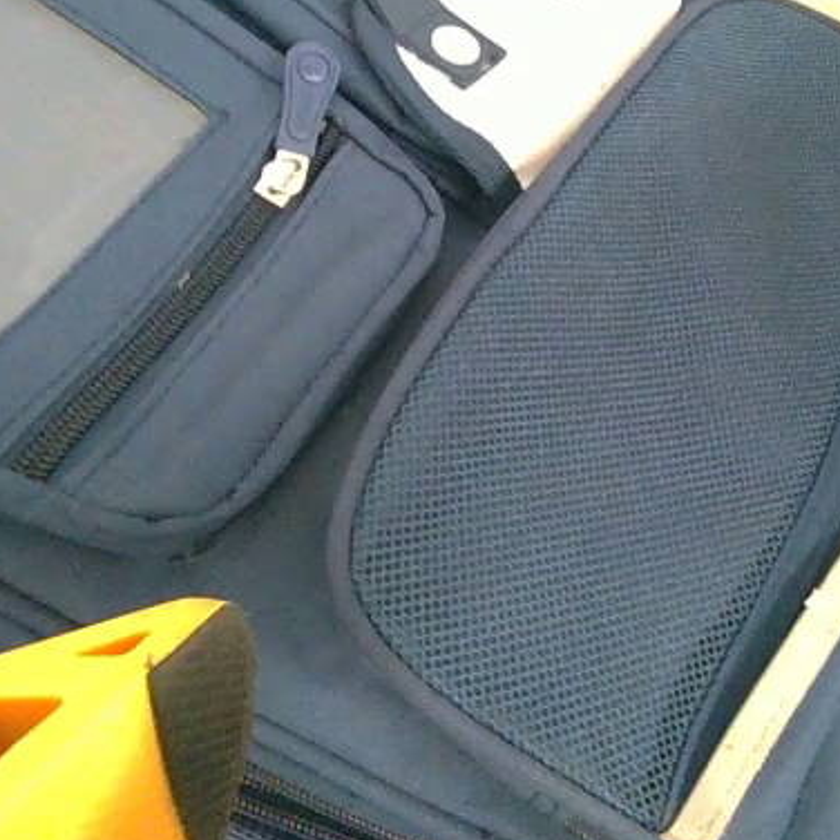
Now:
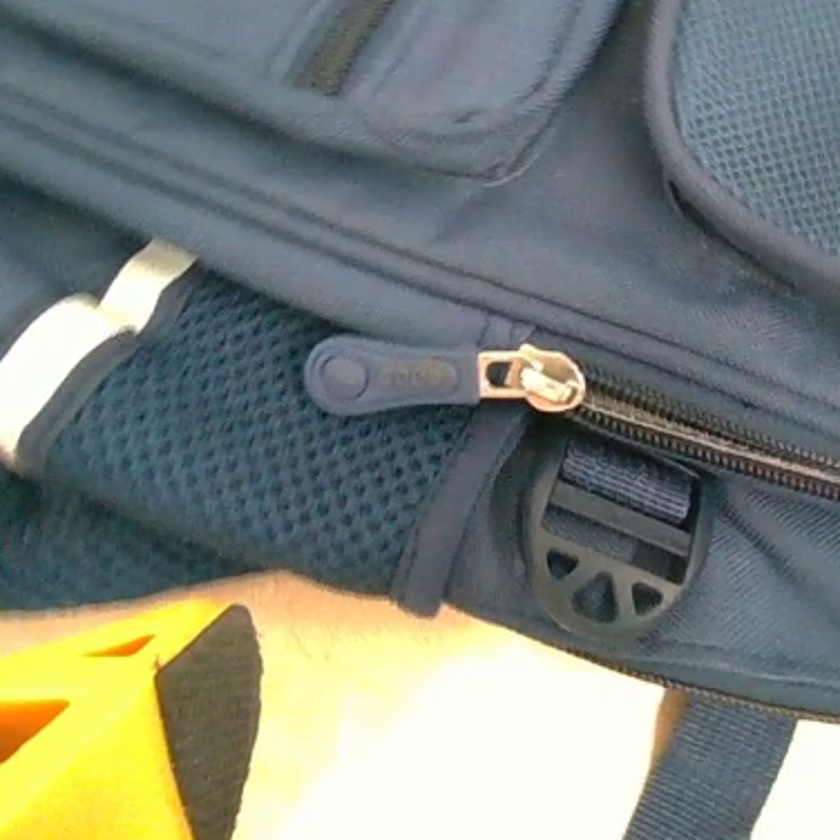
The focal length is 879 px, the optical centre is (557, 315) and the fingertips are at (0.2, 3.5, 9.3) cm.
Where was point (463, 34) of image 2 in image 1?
[174, 439]
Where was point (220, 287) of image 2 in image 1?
out of view
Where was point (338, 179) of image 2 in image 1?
[26, 558]
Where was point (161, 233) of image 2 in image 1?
out of view
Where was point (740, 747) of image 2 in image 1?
out of view
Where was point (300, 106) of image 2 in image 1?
[7, 490]
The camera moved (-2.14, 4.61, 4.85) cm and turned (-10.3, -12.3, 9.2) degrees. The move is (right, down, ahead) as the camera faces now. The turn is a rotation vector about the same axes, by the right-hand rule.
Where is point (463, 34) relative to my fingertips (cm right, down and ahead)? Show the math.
Match in image 1: (174, 439)
Lens distortion: small
With the camera's turn undone = (174, 439) rotated by (10.3, 12.3, -9.2) degrees = (396, 318)
Disparity in y = 318 − 34 = 284 px
Pixels from centre = 318 − 315 = 3 px
Depth = (focal length × move down − pixels from centre × move ahead) / disparity = (879 × 4.61 − 3 × 4.85) / 284 = (4052.19 − 14.55) / 284 = 4037.64 / 284 = 14.2 cm
Right of the camera = (x − centre x) × depth / focal length = (463 − 557) × 14.2 / 879 = -1.5 cm
Down from the camera = (y − centre y) × depth / focal length = (34 − 315) × 14.2 / 879 = -4.5 cm
From the fingertips = (right, down, depth) − fingertips = (-1.5, -4.5, 14.2) − (0.2, 3.5, 9.3) = (-1.7, -8.0, 4.9) cm
Would the fingertips close on that exact spot? no
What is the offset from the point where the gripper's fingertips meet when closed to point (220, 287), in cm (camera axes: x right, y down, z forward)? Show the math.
Match in image 1: out of view, so can't triangulate
Estimated depth ≈ 14.0 cm
Right of the camera = (x − centre x) × depth / focal length = (220 − 557) × 14.0 / 879 = -5.4 cm
Down from the camera = (y − centre y) × depth / focal length = (287 − 315) × 14.0 / 879 = -0.4 cm
From the fingertips = (right, down, depth) − fingertips = (-5.4, -0.4, 14.0) − (0.2, 3.5, 9.3) = (-5.6, -3.9, 4.7) cm
Would the fingertips close on that exact spot? no
